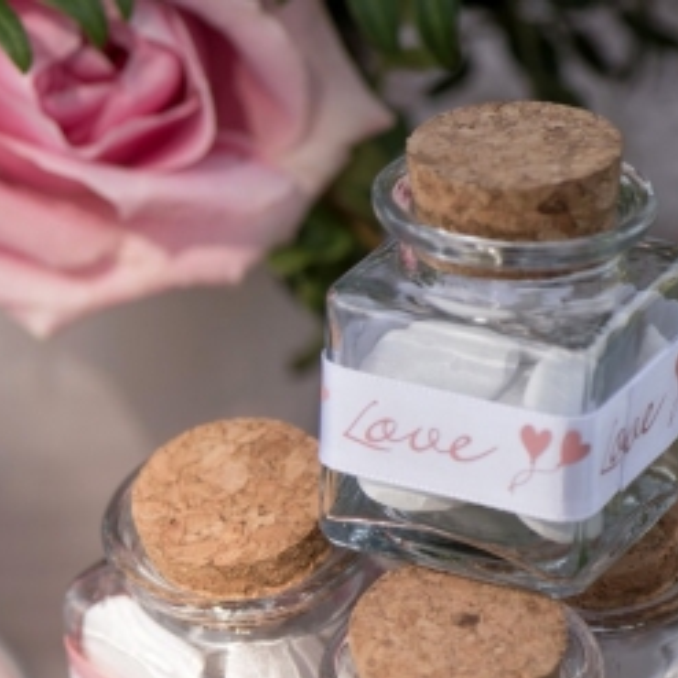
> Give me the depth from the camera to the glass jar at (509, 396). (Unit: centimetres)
The glass jar at (509, 396) sits 39.3 cm from the camera.
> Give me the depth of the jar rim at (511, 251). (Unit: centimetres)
The jar rim at (511, 251) sits 39.1 cm from the camera.
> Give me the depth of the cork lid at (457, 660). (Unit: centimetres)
The cork lid at (457, 660) sits 40.1 cm from the camera.
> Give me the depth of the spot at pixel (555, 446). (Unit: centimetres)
The spot at pixel (555, 446) sits 39.1 cm from the camera.
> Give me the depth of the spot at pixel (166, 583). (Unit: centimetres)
The spot at pixel (166, 583) sits 43.1 cm from the camera.
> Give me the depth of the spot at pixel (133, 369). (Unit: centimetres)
The spot at pixel (133, 369) sits 58.1 cm from the camera.
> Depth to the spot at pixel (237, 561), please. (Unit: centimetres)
The distance from the camera to the spot at pixel (237, 561) comes out to 42.4 cm.
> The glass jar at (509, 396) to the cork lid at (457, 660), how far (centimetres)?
In the real scene, the glass jar at (509, 396) and the cork lid at (457, 660) are separated by 3.5 cm, point to point.
